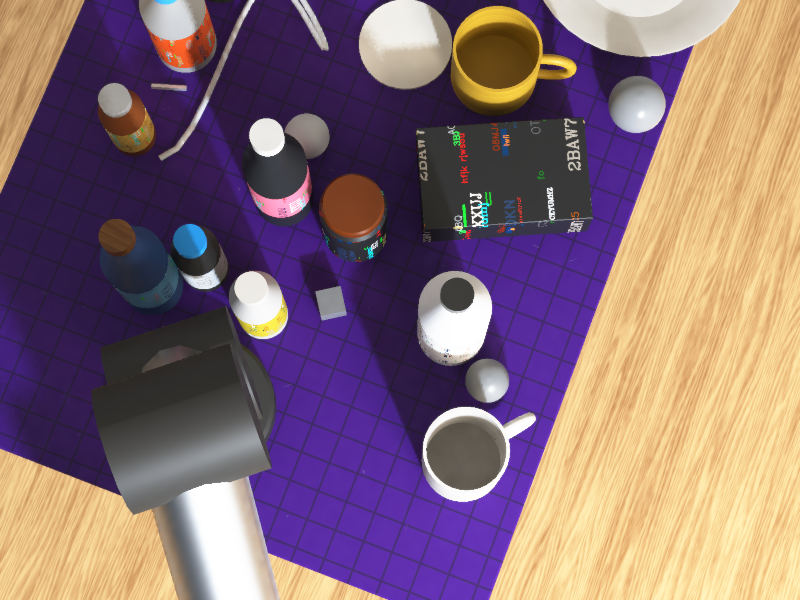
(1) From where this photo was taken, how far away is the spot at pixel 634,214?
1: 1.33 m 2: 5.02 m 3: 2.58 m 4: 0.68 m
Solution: 3
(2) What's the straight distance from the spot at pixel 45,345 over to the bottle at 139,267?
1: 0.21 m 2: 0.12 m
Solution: 1
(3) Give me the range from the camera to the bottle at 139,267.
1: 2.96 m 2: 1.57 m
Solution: 2
